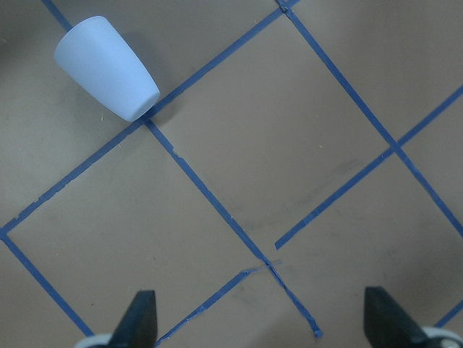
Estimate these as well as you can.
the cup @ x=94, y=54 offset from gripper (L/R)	left 167 mm
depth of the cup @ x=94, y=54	370 mm
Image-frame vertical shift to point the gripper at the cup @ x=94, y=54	up
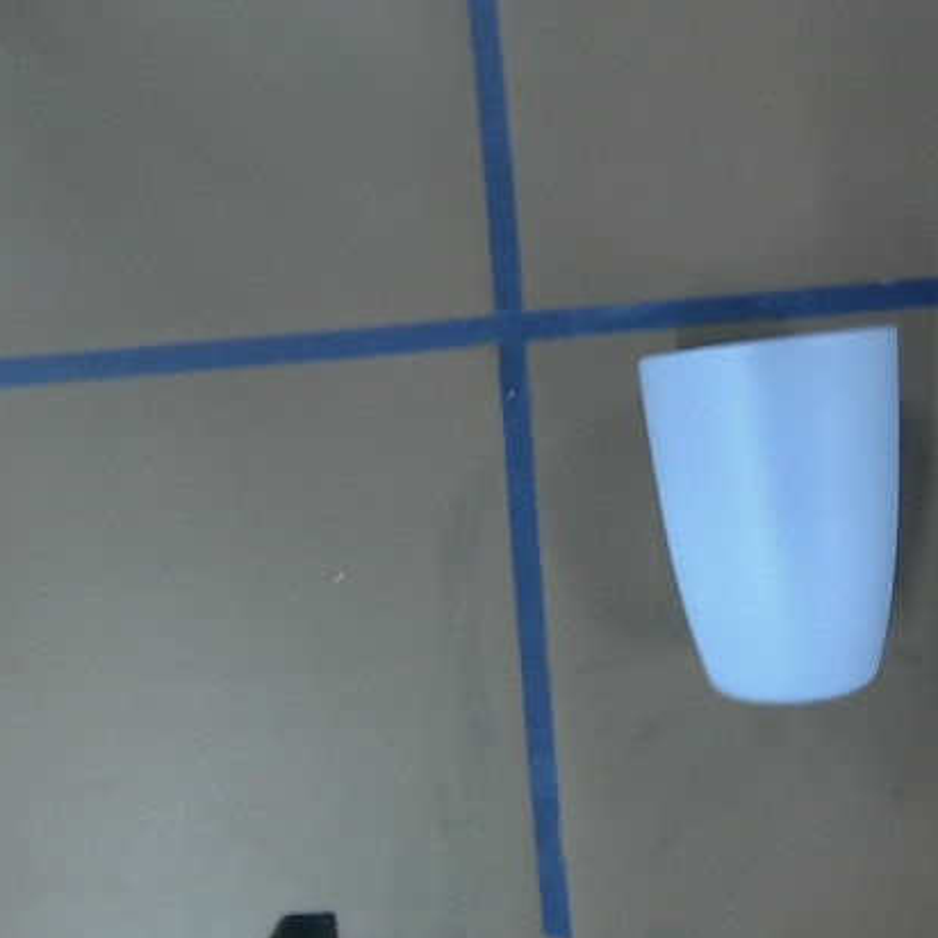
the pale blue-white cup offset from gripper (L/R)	right 41 mm
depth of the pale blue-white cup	297 mm
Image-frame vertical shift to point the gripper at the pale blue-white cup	up
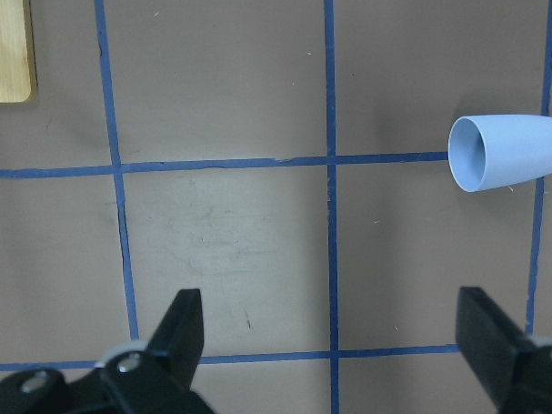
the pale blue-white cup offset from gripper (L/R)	right 170 mm
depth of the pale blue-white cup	403 mm
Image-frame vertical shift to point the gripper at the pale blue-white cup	up
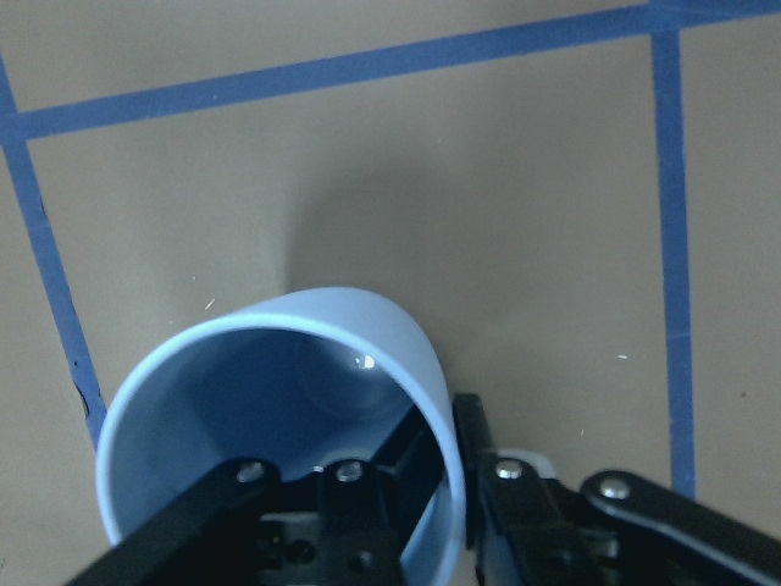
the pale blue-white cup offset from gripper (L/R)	left 52 mm
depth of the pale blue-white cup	222 mm
